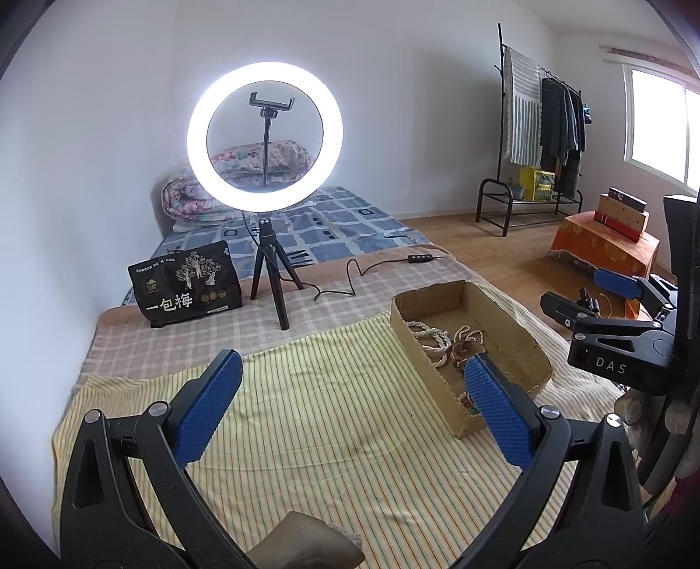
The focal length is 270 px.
**Question:** So how far away from us is the box seen at [521, 337] in this picture, in inches?
**Answer:** Approximately 14.2 inches.

**Question:** Which one is farther, camera-wise: the point at [538, 254] or the point at [266, 309]?
**Answer:** The point at [538, 254].

**Question:** For this image, is the camera closer to the point at [302, 96] or not, when compared with the point at [458, 188]? Reply YES or NO.
**Answer:** YES.

**Question:** How far back from the lens is the point at [148, 329], in inches?
**Answer:** Approximately 17.9 inches.

**Question:** Report the point-to-point distance between the box seen at [521, 337] and the point at [538, 254]. [inches]
**Answer:** Approximately 58.4 inches.

**Question:** checking depth order, the point at [138, 340] or the point at [558, 205] nearer the camera?
**Answer:** The point at [138, 340].

